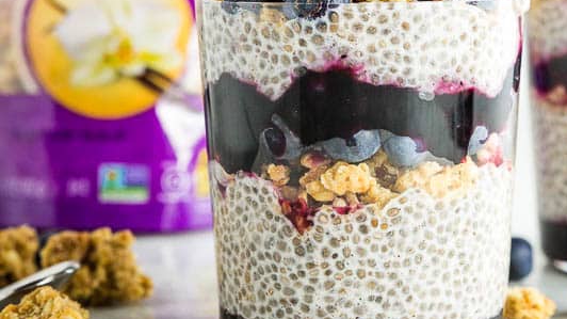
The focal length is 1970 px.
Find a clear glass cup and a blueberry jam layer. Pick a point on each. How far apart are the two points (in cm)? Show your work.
Clear glass cup: pixel (360, 178), depth ≈ 47.8 cm
Blueberry jam layer: pixel (349, 114), depth ≈ 47.7 cm
Difference across the image ≈ 1.6 cm
Depth difference = 47.8 - 47.7 = 0.1 cm
Distance = sqrt(difference across the image^2 + depth difference^2) = sqrt(1.6^2 + 0.1^2) = 1.6 cm
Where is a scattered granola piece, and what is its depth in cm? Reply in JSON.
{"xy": [99, 266], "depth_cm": 57.1}
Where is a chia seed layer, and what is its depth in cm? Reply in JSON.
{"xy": [366, 261], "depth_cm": 48.4}
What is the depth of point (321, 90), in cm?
47.8
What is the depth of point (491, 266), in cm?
50.4
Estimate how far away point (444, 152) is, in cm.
48.5
